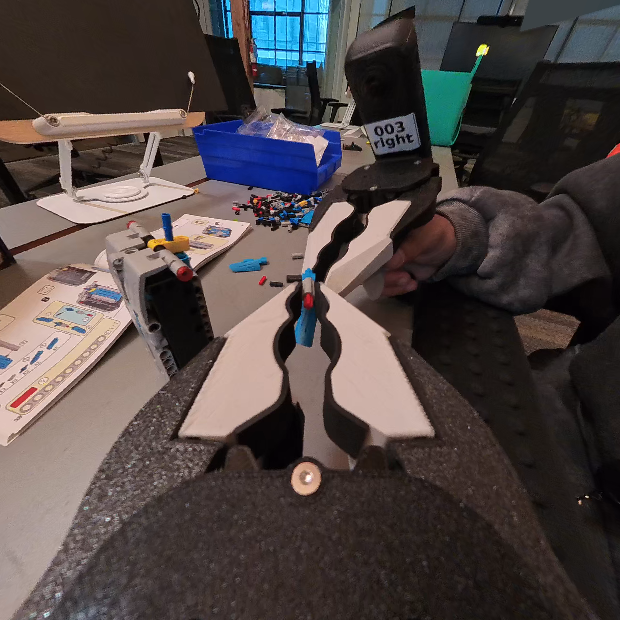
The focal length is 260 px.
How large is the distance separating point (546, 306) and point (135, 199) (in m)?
0.677

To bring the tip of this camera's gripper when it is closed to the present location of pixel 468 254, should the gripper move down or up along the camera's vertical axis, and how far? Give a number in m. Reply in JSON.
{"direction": "up", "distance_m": 0.039}

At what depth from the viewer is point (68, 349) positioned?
0.223 metres

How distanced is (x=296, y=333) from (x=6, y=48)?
1.560ft

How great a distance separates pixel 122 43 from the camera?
37.9 cm

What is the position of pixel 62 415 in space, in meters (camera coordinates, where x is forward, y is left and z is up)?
(0.188, 0.179, -0.076)

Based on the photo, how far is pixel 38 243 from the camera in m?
0.362

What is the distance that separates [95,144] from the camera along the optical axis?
8.866 feet

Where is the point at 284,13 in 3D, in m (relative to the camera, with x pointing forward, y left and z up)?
(4.900, 0.471, 5.593)

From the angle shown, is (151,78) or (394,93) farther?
(151,78)

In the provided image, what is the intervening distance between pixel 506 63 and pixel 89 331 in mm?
5825

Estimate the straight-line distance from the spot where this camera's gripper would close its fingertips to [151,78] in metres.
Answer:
0.505

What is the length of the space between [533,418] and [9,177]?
2.305 m

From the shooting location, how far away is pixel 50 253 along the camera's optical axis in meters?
0.343

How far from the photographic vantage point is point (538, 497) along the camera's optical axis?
0.491 feet

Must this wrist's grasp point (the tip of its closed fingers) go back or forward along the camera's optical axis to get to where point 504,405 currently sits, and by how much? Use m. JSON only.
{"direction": "forward", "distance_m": 0.041}

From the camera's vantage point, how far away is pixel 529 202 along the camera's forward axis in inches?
10.25

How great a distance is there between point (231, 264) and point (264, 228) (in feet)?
0.441

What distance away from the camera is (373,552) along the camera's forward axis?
1.67 inches

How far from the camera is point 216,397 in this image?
72 millimetres

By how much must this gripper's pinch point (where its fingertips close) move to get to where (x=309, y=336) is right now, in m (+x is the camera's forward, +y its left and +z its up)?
(0.002, 0.000, -0.030)

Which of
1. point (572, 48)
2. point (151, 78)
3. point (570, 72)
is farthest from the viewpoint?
point (572, 48)

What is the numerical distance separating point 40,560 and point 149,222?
42.7 centimetres

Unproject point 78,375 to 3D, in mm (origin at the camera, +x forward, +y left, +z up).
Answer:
(208, 185, -52)

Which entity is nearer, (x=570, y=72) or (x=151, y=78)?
(x=151, y=78)

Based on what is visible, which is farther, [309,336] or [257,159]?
[257,159]

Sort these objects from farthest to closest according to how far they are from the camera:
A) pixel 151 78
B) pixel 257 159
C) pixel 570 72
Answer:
pixel 570 72
pixel 257 159
pixel 151 78
